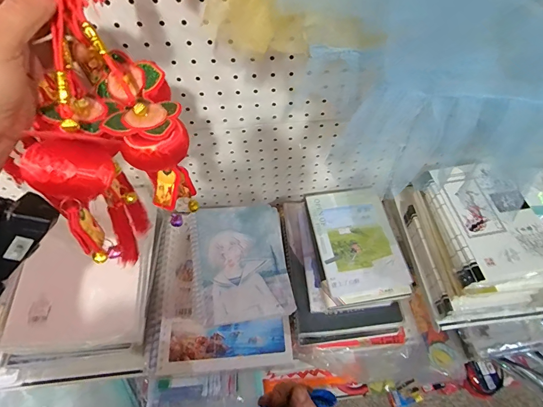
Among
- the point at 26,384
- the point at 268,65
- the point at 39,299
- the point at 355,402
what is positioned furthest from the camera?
the point at 355,402

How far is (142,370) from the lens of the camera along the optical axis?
57.5cm

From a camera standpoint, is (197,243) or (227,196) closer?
(197,243)

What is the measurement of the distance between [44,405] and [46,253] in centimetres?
37.4

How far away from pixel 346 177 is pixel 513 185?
28.0cm

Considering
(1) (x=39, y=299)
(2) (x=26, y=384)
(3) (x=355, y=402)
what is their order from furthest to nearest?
(3) (x=355, y=402) > (2) (x=26, y=384) > (1) (x=39, y=299)

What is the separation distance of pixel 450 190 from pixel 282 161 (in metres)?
0.282

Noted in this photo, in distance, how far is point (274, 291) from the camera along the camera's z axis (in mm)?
555

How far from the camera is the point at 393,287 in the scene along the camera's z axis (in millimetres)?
561

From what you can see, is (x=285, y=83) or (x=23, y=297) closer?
(x=285, y=83)

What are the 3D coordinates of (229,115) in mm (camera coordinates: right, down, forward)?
(-61, -131, 514)

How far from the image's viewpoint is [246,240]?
0.592 meters

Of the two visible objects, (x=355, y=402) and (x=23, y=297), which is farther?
(x=355, y=402)

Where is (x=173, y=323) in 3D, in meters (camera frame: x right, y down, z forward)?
(-0.159, 0.196, 0.577)

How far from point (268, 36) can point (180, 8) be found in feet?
0.334

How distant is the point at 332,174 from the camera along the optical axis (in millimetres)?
651

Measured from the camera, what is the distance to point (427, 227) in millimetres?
569

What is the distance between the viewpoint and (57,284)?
21.52 inches

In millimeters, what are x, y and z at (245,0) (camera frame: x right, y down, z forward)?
(-27, -224, 383)

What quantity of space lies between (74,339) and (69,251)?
5.24 inches

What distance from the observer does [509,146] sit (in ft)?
1.852

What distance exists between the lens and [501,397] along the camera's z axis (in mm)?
1172

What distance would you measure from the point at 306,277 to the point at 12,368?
48.9cm
